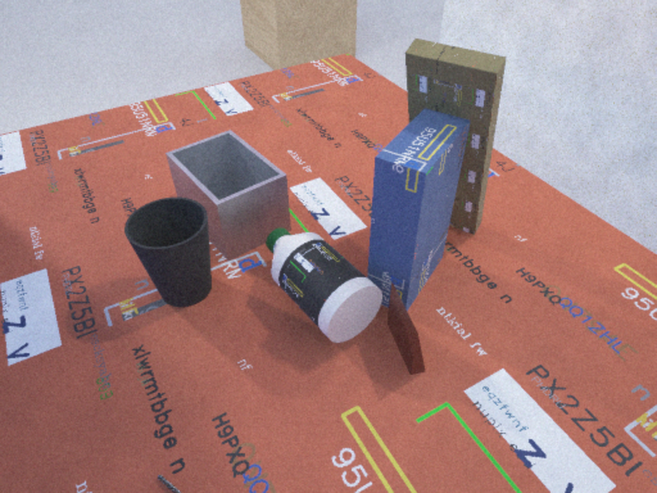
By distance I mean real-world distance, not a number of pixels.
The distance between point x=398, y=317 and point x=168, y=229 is 0.265 meters.
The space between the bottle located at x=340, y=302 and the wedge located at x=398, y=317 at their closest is 0.008 meters.
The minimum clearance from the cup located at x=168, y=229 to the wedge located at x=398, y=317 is 0.191 meters.
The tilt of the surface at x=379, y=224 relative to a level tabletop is 90°.
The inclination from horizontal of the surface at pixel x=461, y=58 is 20°.
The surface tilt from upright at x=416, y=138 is 90°.
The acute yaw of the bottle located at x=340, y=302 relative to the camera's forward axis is 37°.
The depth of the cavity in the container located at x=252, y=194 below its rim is 0.080 meters.
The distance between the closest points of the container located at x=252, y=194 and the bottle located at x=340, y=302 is 0.036 meters.
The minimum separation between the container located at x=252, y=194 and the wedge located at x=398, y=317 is 0.186 meters.
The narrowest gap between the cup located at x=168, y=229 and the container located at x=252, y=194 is 0.020 meters.
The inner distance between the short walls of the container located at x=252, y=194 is 0.121 meters.
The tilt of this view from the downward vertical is 47°.
